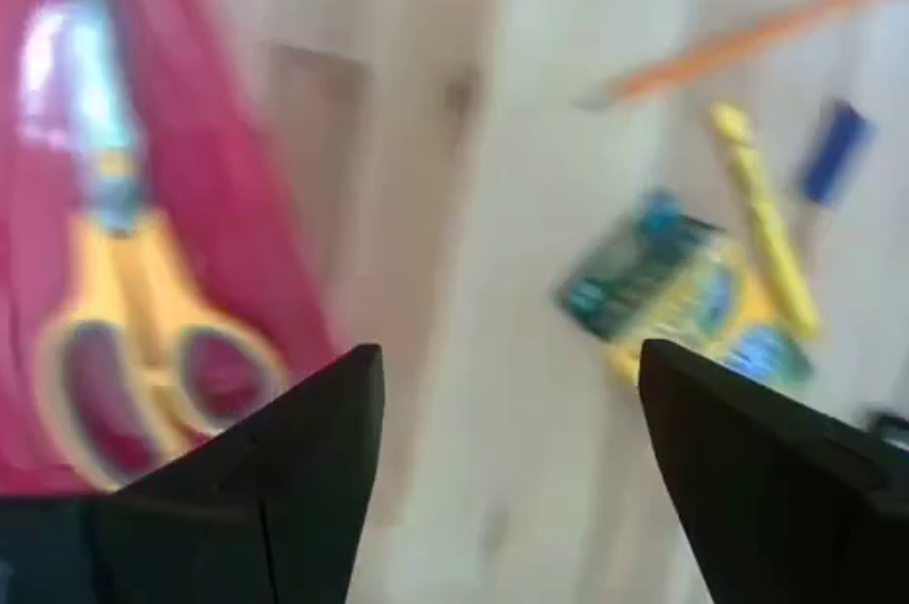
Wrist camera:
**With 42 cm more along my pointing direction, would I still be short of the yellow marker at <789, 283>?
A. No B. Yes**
A

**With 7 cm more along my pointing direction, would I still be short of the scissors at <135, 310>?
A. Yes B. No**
A

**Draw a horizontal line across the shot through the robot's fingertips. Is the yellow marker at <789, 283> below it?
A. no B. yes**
A

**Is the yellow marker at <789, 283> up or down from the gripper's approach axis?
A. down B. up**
A

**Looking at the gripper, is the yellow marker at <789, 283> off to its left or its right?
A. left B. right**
B

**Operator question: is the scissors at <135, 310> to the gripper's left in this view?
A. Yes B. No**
A

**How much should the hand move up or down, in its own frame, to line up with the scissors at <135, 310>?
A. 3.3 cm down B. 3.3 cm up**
A

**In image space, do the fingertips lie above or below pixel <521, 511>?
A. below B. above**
B

